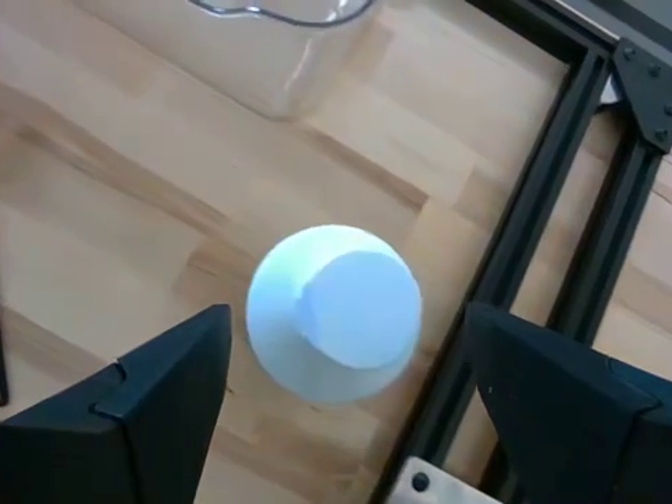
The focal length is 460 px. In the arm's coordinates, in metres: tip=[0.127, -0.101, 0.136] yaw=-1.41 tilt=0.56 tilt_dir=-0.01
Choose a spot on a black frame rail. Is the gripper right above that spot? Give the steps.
Black frame rail: at (606, 62)
Going straight down, the gripper lands at: (306, 331)
Error right in the picture: about 0.196 m
Error up in the picture: about 0.175 m
Picture right, in the arm's axes = (cos(yaw), sin(yaw)) = (cos(-1.41), sin(-1.41)) = (0.160, -0.987)
Picture up, in the arm's axes = (-sin(yaw), cos(yaw)) = (0.987, 0.160)
Move = error right * picture right + error up * picture up = 0.196 * (0.160, -0.987) + 0.175 * (0.987, 0.160) = (0.204, -0.165) m
Target = tip + move = (0.127, -0.101) + (0.204, -0.165) = (0.331, -0.266) m
Length of the move = sqrt(0.204^2 + (-0.165)^2) = 0.262 m
Lined up (within 0.02 m)? 0.262 >= 0.02, so no
